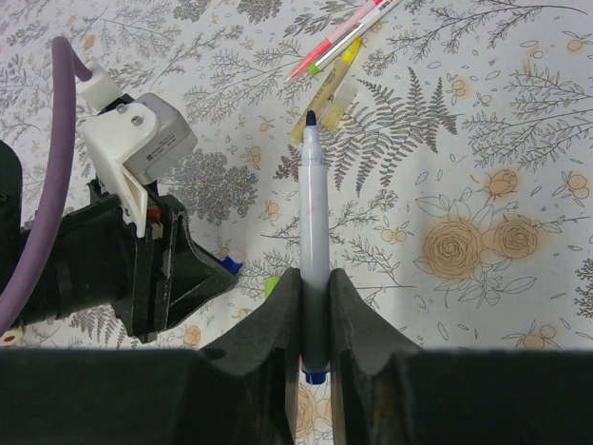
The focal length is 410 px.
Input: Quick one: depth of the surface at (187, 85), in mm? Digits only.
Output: 442
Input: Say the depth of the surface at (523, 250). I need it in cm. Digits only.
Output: 26.1
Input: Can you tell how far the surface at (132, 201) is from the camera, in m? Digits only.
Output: 0.233
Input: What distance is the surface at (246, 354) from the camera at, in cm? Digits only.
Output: 7.4
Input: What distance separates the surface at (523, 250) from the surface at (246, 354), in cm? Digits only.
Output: 24.5
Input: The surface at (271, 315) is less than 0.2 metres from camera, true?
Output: yes
